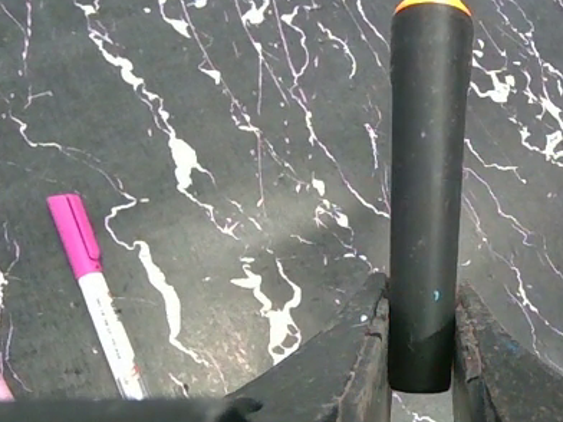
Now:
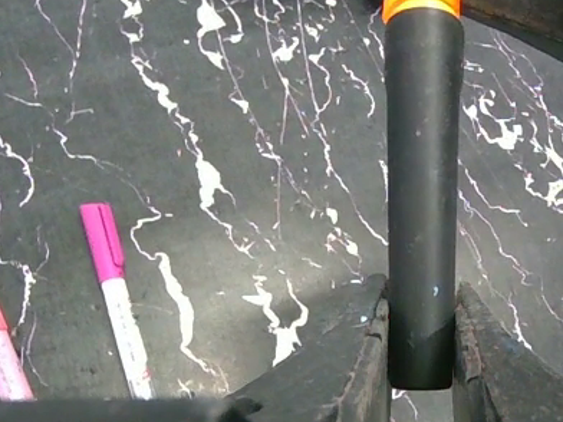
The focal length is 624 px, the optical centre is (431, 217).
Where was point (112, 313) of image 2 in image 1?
[93, 310]
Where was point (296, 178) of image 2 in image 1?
[278, 150]
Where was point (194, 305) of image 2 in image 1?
[180, 293]
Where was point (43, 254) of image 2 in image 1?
[13, 253]
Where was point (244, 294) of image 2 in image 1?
[232, 278]
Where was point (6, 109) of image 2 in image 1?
out of view
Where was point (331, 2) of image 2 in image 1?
out of view
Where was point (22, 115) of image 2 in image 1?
out of view
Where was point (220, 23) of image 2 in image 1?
out of view
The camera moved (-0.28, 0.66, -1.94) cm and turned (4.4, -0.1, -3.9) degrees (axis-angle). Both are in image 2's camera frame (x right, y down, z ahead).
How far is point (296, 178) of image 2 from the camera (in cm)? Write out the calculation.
In image 1: (278, 150)
Lens distortion: small
Without the rotation = (278, 150) rotated by (-4.4, 0.1, 3.9) degrees = (283, 188)
Shift in x = 283 - 296 = -13 px
Pixels from centre = 283 - 431 = -148 px
Depth = (focal length * move right - pixels from centre * move ahead) / shift = (624 * (-0.28) - (-148) * (-1.94)) / (-13) = (-174.72 - 287.12) / (-13) = -461.84 / (-13) = 35.5 cm
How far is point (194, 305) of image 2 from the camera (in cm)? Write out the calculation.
In image 1: (180, 293)
Lens distortion: small
Without the rotation = (180, 293) rotated by (-4.4, 0.1, 3.9) degrees = (172, 325)
Shift in x = 172 - 194 = -22 px
Pixels from centre = 172 - 431 = -259 px
Depth = (focal length * move right - pixels from centre * move ahead) / shift = (624 * (-0.28) - (-259) * (-1.94)) / (-22) = (-174.72 - 502.46) / (-22) = -677.18 / (-22) = 30.8 cm
